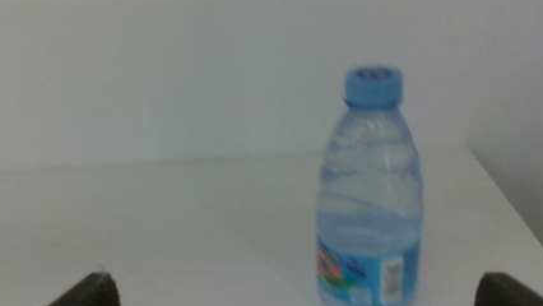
- From the camera, how far is the spot at pixel (440, 277)? Tell me briefly.
- 41.3cm or so.
- From the camera, how far is the spot at pixel (166, 175)? Tell me briefly.
- 57.8cm or so.
- From the camera, how far is the spot at pixel (125, 36)? Tell me briefly.
- 53.7cm or so.
